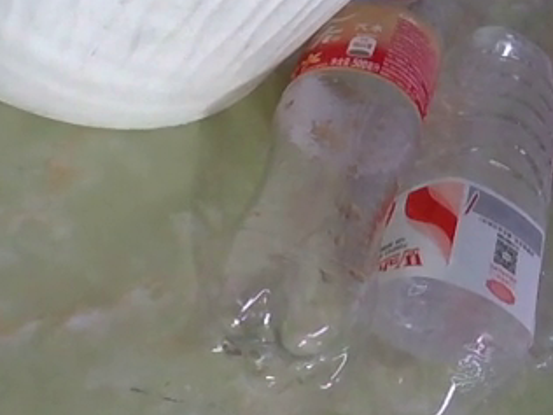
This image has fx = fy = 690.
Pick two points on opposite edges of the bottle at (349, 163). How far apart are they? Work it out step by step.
Real size ≈ 4.9 cm
Edges: (275, 141), (396, 178)
Size in pixels = √((396 - 275)² + (178 - 141)²) = 127 px
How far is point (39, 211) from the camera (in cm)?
25.6
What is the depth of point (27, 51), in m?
0.228
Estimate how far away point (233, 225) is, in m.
0.290
